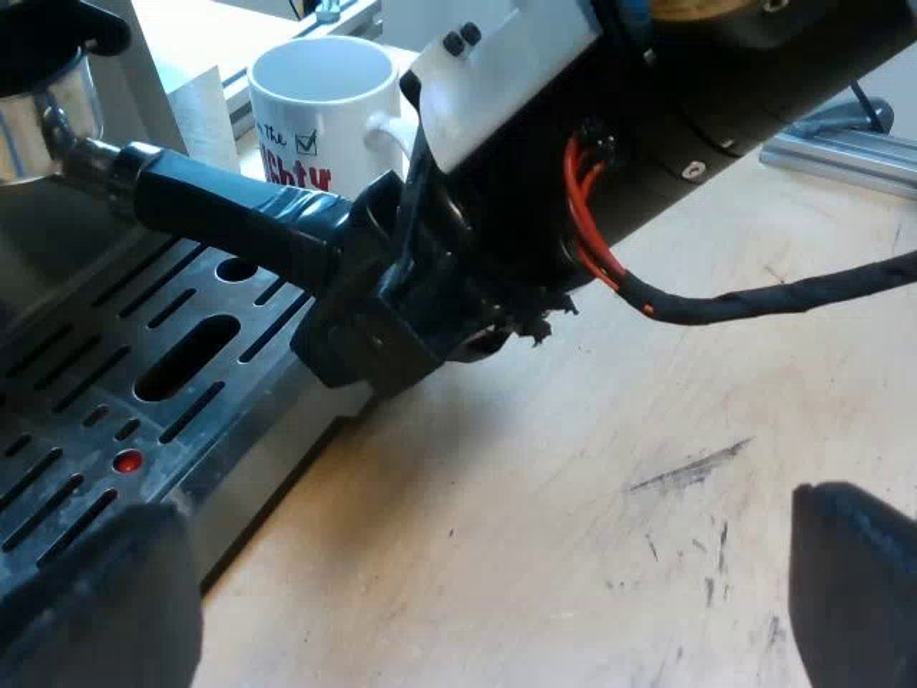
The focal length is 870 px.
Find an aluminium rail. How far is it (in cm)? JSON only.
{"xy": [846, 144], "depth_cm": 57.2}
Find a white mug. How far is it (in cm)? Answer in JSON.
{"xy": [323, 108], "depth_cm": 44.5}
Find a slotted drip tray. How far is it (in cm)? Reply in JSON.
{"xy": [86, 416], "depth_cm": 34.0}
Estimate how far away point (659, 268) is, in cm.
50.5
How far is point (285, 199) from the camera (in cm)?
26.9
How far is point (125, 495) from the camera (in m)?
0.313
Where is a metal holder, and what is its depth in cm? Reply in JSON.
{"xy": [36, 122], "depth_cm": 27.4}
